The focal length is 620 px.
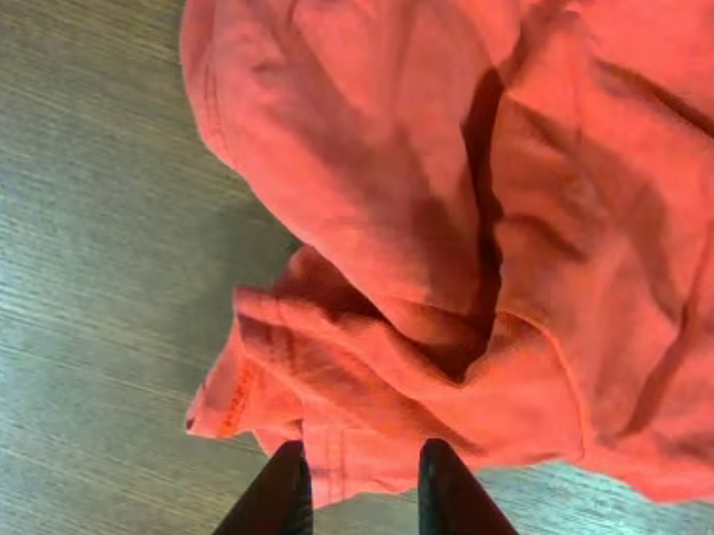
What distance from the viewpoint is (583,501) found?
24.1cm

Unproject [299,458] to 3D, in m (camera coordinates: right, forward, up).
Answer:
(-0.008, 0.089, -0.027)

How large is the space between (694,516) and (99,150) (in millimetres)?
262

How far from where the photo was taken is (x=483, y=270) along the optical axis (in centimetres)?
19.2

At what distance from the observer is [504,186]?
0.625ft

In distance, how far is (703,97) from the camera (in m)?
0.188

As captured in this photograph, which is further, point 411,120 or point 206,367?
point 206,367

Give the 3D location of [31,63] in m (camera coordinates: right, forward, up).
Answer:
(-0.107, 0.202, 0.067)

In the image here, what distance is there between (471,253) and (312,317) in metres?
0.053

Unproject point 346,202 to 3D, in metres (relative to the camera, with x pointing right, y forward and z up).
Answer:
(-0.003, 0.181, 0.019)

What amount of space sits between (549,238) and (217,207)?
0.111m

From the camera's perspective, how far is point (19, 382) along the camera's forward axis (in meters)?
0.232

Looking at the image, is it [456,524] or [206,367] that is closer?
[456,524]

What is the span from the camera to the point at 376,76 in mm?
183

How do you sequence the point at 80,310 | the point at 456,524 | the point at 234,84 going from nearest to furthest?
the point at 456,524, the point at 234,84, the point at 80,310

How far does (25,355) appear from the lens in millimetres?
229

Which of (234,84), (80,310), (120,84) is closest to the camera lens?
(234,84)

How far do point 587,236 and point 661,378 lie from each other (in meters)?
0.054

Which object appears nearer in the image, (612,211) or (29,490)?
(612,211)

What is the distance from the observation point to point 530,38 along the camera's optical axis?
0.187m

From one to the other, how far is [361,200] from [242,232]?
53mm

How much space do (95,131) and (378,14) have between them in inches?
4.03

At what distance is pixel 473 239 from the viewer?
19.1 cm
